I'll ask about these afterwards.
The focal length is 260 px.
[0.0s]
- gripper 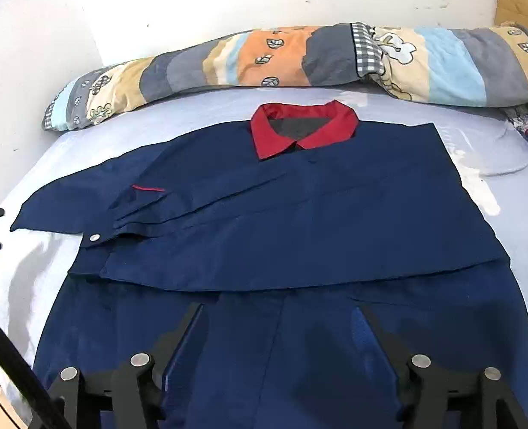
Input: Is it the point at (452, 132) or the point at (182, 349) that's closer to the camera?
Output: the point at (182, 349)
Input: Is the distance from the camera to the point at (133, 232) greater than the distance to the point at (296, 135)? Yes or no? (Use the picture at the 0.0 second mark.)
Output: no
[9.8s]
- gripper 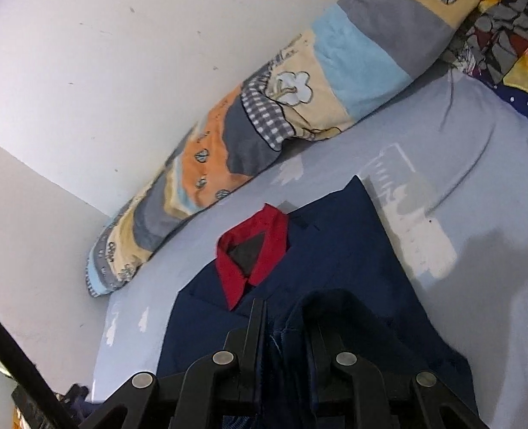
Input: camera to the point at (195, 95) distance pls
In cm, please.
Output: ~102.0 centimetres
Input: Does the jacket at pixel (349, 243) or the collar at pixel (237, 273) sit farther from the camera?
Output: the collar
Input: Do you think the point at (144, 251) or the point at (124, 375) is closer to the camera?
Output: the point at (124, 375)
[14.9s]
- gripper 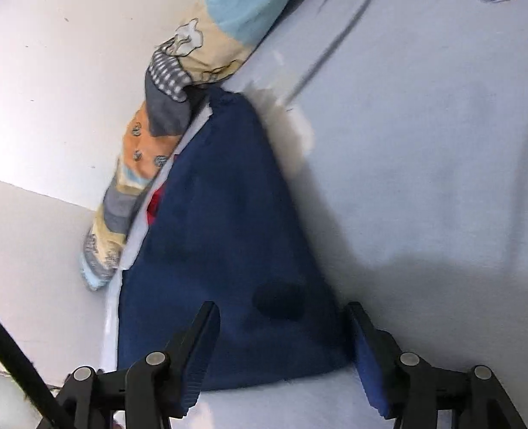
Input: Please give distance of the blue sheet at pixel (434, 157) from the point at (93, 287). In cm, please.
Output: ~148.5 centimetres
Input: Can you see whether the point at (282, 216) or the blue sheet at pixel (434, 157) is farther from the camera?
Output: the point at (282, 216)
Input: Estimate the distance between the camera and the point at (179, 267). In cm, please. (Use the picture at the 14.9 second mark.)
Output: ~23.9 centimetres
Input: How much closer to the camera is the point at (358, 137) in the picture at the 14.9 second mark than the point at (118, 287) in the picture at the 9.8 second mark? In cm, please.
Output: 90.9 centimetres
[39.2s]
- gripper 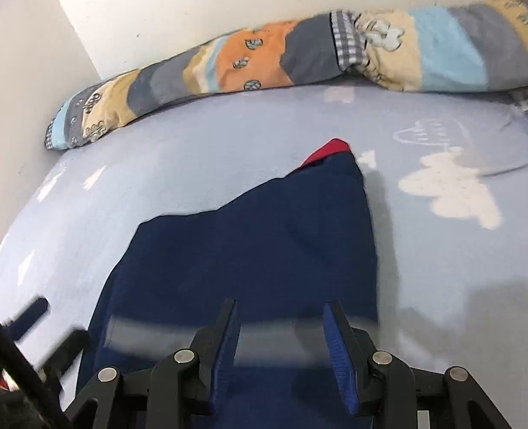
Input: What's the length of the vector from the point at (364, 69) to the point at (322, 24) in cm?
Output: ~13.1 centimetres
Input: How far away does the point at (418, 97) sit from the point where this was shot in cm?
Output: ~40.5 centimetres
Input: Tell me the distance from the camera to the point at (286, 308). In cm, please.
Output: ~17.3 centimetres
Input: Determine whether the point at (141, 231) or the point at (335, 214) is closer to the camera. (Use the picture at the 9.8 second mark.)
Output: the point at (335, 214)
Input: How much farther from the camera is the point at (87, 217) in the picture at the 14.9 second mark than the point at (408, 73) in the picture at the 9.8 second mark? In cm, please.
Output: 106.3 centimetres
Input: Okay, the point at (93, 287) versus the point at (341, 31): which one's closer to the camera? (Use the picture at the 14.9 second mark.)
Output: the point at (341, 31)
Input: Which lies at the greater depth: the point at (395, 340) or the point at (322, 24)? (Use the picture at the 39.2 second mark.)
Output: the point at (322, 24)
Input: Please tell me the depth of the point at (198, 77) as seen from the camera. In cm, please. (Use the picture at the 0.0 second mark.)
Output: ~61.9 centimetres
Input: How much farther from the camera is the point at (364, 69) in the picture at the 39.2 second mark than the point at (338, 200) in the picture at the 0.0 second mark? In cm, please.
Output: 15.2 centimetres
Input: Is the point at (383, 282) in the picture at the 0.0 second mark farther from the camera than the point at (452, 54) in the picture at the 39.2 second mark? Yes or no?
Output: no
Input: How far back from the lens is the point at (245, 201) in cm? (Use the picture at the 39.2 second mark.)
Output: ~24.1 centimetres
